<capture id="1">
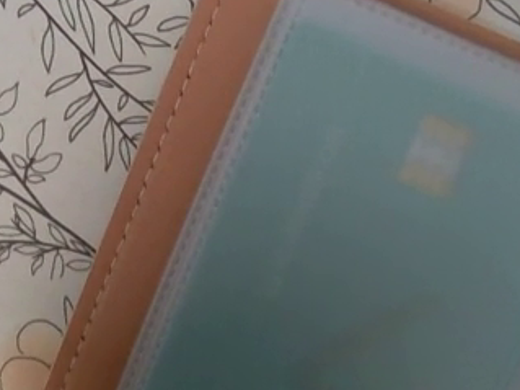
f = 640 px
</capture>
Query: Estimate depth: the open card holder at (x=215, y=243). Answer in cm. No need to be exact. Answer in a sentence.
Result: The camera is separated from the open card holder at (x=215, y=243) by 10 centimeters.
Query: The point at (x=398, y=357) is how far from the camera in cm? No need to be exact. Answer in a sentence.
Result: Looking through the camera, the point at (x=398, y=357) is about 10 centimeters away.
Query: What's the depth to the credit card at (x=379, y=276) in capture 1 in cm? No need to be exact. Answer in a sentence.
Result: The distance from the camera to the credit card at (x=379, y=276) in capture 1 is 10 centimeters.
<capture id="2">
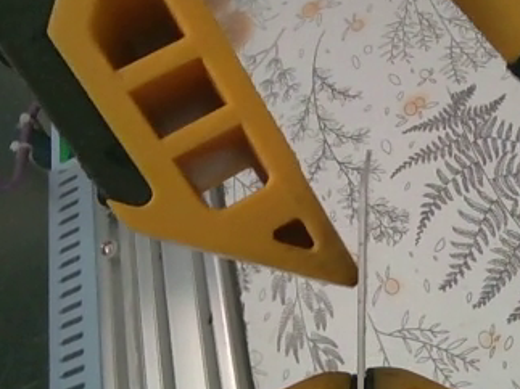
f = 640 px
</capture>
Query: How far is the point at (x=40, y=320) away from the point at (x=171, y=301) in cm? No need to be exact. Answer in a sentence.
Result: Measured point to point, the point at (x=40, y=320) and the point at (x=171, y=301) are 10 centimeters apart.
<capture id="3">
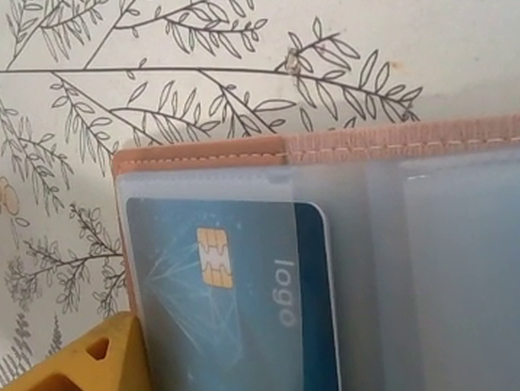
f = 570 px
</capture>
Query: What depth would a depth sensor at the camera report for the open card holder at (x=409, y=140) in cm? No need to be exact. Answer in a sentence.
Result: The open card holder at (x=409, y=140) is at a depth of 9 centimeters.
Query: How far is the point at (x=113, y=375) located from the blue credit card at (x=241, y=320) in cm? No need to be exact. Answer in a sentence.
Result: The direct distance between the point at (x=113, y=375) and the blue credit card at (x=241, y=320) works out to 3 centimeters.
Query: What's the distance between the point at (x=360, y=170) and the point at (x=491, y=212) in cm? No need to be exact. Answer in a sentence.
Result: The distance from the point at (x=360, y=170) to the point at (x=491, y=212) is 2 centimeters.
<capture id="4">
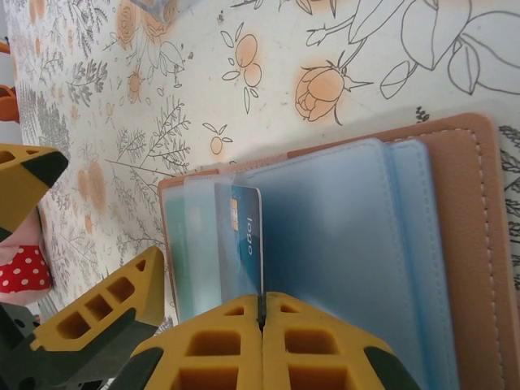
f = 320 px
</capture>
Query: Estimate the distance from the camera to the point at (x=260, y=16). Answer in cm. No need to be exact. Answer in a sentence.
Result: From the lens, the point at (x=260, y=16) is about 12 centimeters away.
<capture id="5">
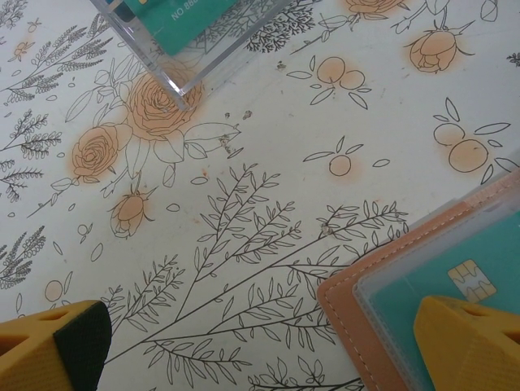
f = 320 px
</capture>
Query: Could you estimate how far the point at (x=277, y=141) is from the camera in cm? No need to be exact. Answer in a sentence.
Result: The point at (x=277, y=141) lies at roughly 13 centimeters from the camera.
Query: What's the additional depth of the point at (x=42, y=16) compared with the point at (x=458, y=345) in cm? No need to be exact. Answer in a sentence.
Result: The difference in camera distance, the point at (x=42, y=16) minus the point at (x=458, y=345), is 12 centimeters.
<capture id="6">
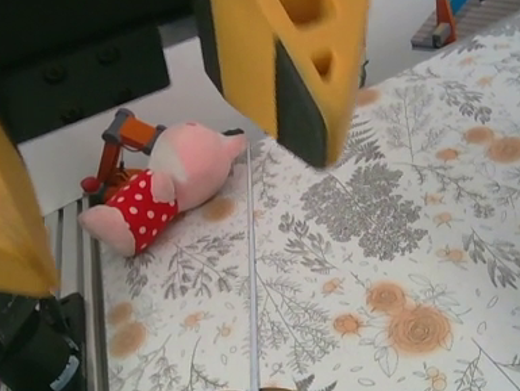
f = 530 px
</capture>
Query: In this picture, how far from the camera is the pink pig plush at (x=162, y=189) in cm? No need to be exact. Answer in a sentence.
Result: In this image, the depth of the pink pig plush at (x=162, y=189) is roughly 58 centimeters.
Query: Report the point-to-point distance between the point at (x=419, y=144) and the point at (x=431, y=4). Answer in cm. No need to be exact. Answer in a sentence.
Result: Taking depth into account, the point at (x=419, y=144) and the point at (x=431, y=4) are 30 centimeters apart.
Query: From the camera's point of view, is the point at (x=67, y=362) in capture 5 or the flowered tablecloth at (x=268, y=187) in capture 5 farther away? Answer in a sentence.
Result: In terms of distance to the camera, between the flowered tablecloth at (x=268, y=187) in capture 5 and the point at (x=67, y=362) in capture 5 the larger belongs to the flowered tablecloth at (x=268, y=187) in capture 5.
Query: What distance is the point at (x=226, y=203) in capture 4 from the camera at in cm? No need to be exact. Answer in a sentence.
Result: The scene depth at the point at (x=226, y=203) in capture 4 is 12 centimeters.
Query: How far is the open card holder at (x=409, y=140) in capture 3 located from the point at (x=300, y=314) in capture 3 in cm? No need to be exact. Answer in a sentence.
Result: A straight line from the open card holder at (x=409, y=140) in capture 3 to the point at (x=300, y=314) in capture 3 would be 3 centimeters long.
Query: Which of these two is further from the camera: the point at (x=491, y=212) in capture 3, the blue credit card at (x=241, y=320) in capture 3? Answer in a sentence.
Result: Comparing how far the point at (x=491, y=212) in capture 3 and the blue credit card at (x=241, y=320) in capture 3 are from the camera, the farther is the blue credit card at (x=241, y=320) in capture 3.
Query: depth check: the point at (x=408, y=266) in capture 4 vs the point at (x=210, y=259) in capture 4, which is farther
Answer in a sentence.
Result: Between the point at (x=408, y=266) in capture 4 and the point at (x=210, y=259) in capture 4, the one lying at greater depth is the point at (x=210, y=259) in capture 4.
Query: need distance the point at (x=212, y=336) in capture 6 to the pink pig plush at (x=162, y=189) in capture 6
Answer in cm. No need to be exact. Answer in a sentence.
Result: The pink pig plush at (x=162, y=189) in capture 6 lies at a distance from the point at (x=212, y=336) in capture 6 of about 18 centimeters.
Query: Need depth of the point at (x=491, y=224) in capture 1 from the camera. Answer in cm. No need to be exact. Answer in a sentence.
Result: The distance between the lens and the point at (x=491, y=224) in capture 1 is 10 centimeters.
